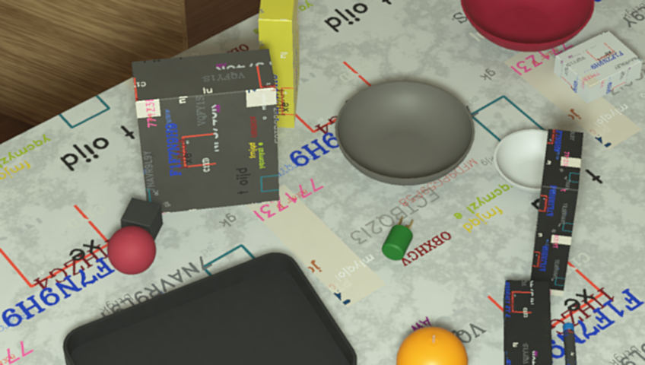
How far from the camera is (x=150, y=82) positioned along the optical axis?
201.0cm

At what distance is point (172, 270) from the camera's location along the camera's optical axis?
2069 mm

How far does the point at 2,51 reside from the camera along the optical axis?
3.190 meters

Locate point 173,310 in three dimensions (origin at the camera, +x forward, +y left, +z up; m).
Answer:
(2.026, 0.165, -0.142)

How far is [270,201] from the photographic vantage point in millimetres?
2138

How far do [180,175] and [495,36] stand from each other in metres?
0.483

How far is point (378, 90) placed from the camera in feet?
7.265

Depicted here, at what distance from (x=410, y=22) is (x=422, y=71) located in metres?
0.091

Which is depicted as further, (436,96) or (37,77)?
(37,77)

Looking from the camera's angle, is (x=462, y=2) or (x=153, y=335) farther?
(x=462, y=2)

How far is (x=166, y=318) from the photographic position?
2018 millimetres

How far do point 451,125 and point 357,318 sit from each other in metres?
0.306

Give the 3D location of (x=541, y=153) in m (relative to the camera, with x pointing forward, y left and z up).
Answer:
(2.181, -0.260, 0.035)

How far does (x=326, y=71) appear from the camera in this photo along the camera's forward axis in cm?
228.8

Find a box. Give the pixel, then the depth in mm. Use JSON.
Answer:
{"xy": [282, 53], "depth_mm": 2130}

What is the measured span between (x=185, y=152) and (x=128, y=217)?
10.1 centimetres

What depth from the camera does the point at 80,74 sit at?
3.128 meters

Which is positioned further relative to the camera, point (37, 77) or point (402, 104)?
point (37, 77)
